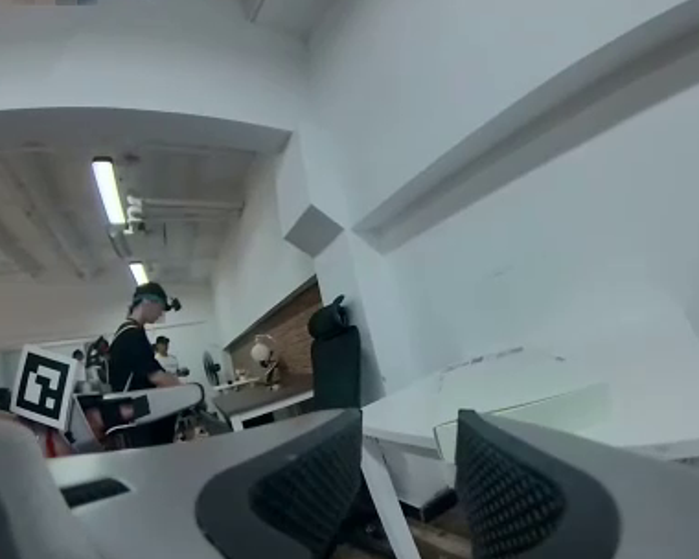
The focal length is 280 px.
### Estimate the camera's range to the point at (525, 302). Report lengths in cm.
81.8 centimeters

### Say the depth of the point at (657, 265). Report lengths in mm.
460 millimeters

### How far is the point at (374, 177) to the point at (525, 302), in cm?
81.2 centimeters

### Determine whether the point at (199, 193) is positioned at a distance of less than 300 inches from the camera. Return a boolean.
true

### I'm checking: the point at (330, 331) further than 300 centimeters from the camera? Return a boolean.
false

